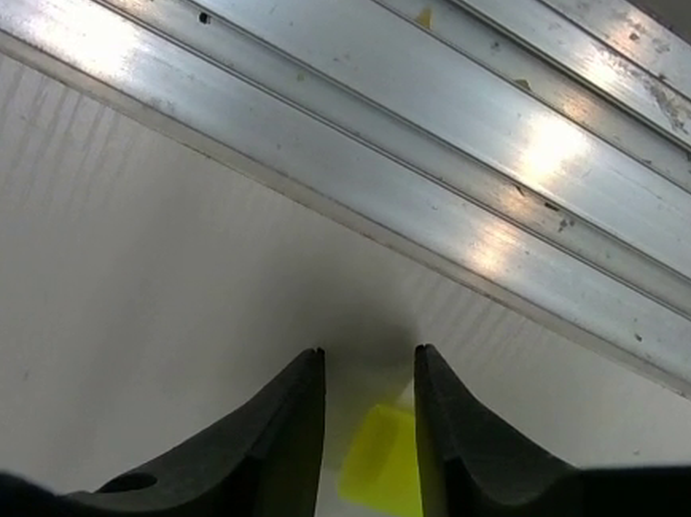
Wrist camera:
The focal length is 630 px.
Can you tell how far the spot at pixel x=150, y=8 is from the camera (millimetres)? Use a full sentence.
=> The camera sees the spot at pixel x=150, y=8 at a depth of 145 mm.
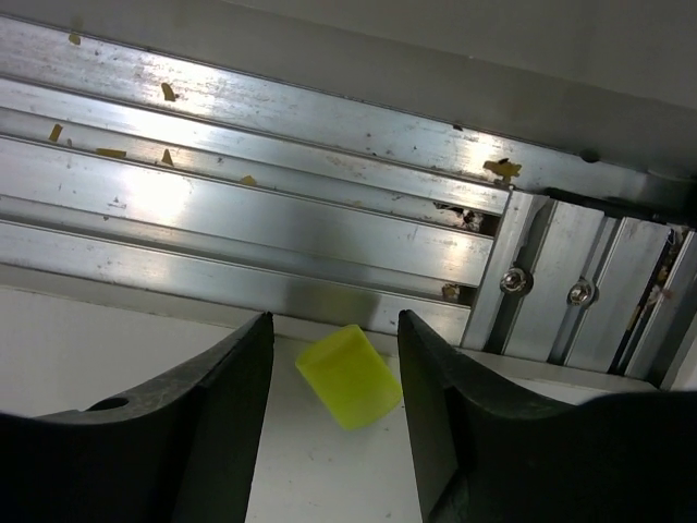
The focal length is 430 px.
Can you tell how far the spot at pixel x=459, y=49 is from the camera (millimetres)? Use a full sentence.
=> The camera sees the spot at pixel x=459, y=49 at a depth of 99 mm.
